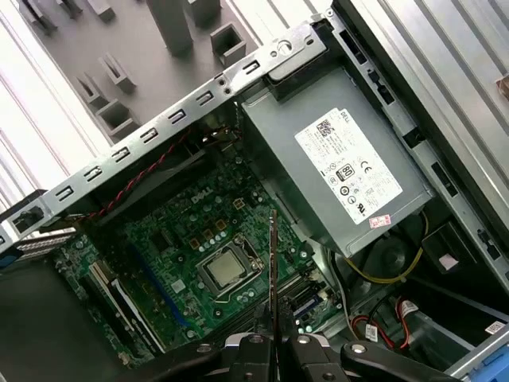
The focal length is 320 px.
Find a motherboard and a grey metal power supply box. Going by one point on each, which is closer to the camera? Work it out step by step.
Motherboard: at (173, 274), depth: about 35.8 cm
Grey metal power supply box: at (332, 159), depth: about 22.4 cm
Depths: 22.4 < 35.8
Closer to the camera: grey metal power supply box
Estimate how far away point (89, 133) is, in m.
0.370
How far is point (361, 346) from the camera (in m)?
0.107
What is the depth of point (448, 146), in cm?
21.1
